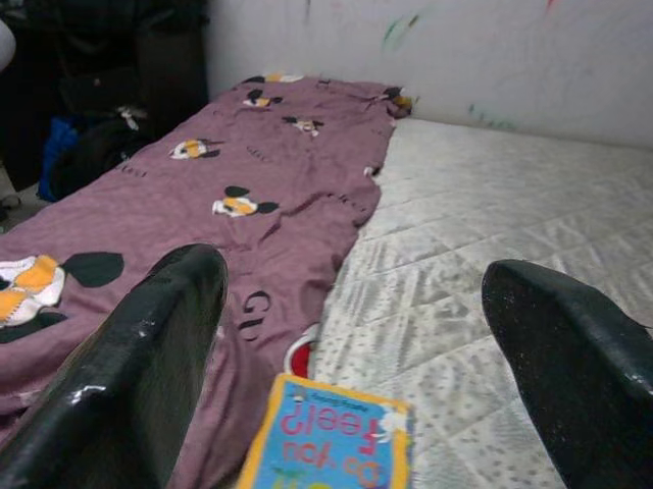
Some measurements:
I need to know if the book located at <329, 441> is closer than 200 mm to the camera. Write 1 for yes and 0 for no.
0
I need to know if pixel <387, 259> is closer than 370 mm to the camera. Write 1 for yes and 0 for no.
0
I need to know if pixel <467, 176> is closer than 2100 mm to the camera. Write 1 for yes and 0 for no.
1
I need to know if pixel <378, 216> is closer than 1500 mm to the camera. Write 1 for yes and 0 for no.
1
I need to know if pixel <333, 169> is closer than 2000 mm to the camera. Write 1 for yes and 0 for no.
1
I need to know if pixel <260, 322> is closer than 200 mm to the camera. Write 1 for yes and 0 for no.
0
